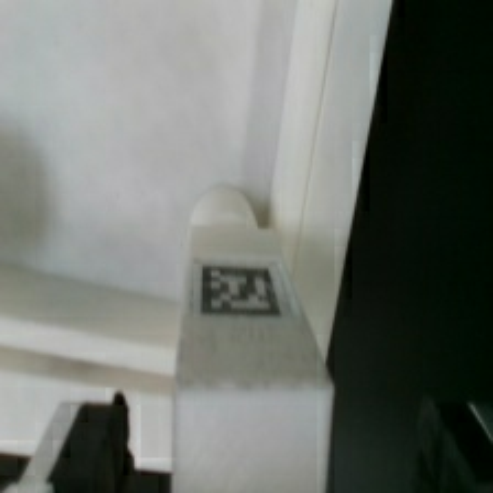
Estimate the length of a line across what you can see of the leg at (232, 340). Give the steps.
Real size: about 3.0 cm
Opposite edges: (179, 340), (315, 340)
Apparent size = 315 - 179 = 136 px
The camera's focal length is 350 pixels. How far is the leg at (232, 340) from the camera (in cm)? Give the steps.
Distance from the camera = focal length * real size / apparent size = 350 * 3.0 / 136 = 7.7 cm
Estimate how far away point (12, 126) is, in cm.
13.6
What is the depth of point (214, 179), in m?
0.153
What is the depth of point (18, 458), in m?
0.162
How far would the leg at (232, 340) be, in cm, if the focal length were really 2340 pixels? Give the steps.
Distance from the camera = focal length * real size / apparent size = 2340 * 3.0 / 136 = 51.6 cm
